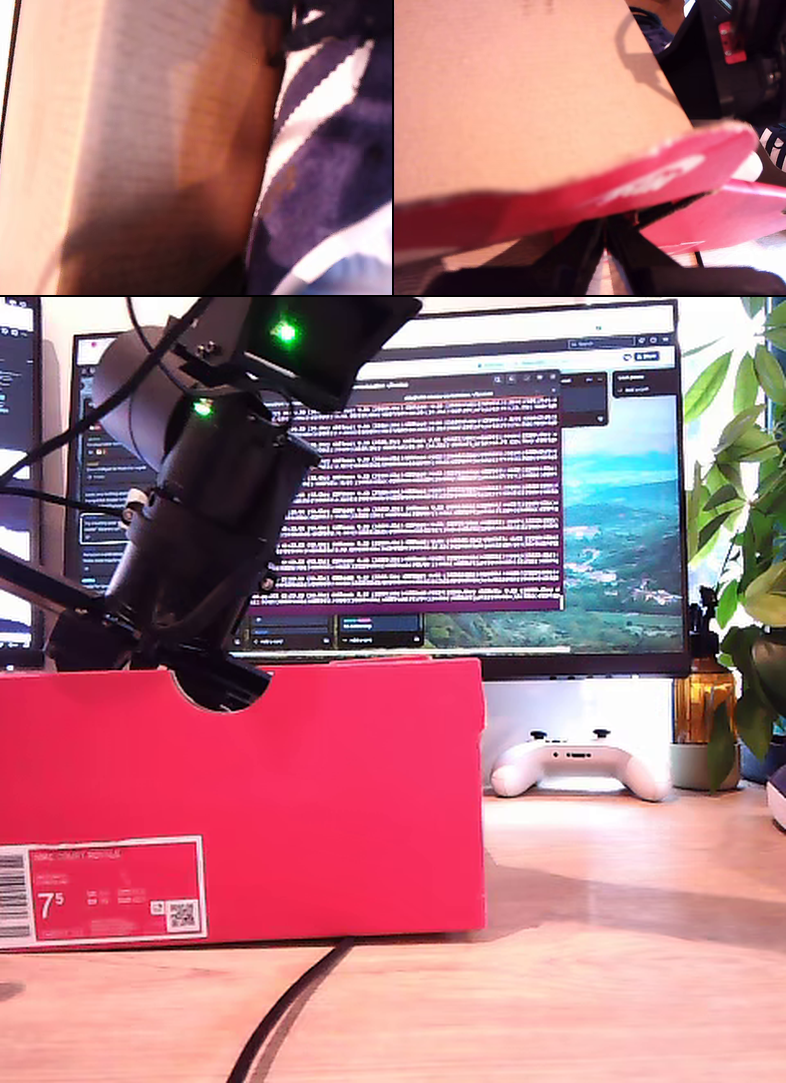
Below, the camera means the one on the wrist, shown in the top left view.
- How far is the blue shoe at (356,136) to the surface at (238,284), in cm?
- 4.9 cm
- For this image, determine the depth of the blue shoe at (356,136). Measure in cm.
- 7.8 cm
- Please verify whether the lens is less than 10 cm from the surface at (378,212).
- yes
